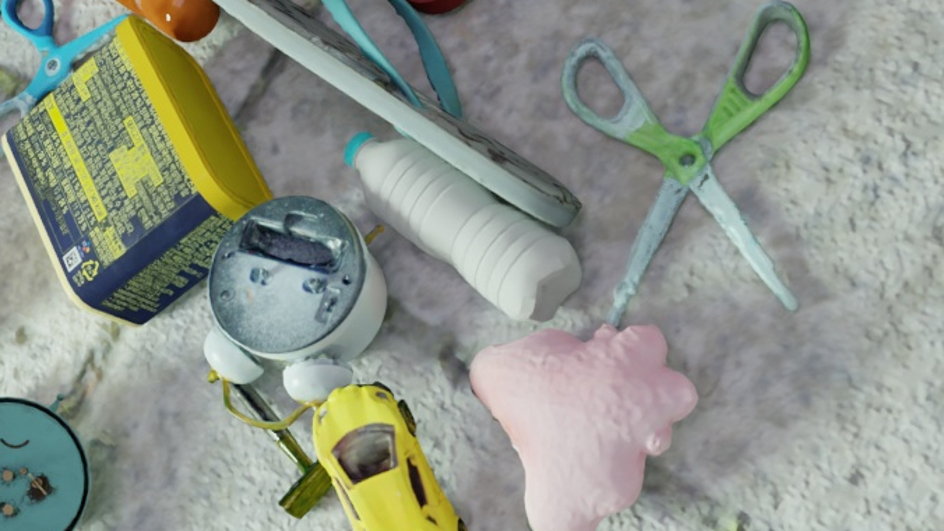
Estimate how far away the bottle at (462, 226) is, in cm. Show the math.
Opposite edges: (350, 140), (565, 300)
Real size ≈ 13.0 cm
Size in pixels = √((565 − 350)² + (300 − 140)²) = 268 px
Focal length ≈ 1280 px
Depth = focal length × real size / size in pixels = 1280 × 13.0 / 268 = 62.1 cm
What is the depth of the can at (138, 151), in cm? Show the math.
Opposite edges: (55, 273), (225, 107)
Real size ≈ 13.0 cm
Size in pixels = √((225 − 55)² + (273 − 107)²) = 238 px
Depth = focal length × real size / size in pixels = 1280 × 13.0 / 238 = 69.9 cm
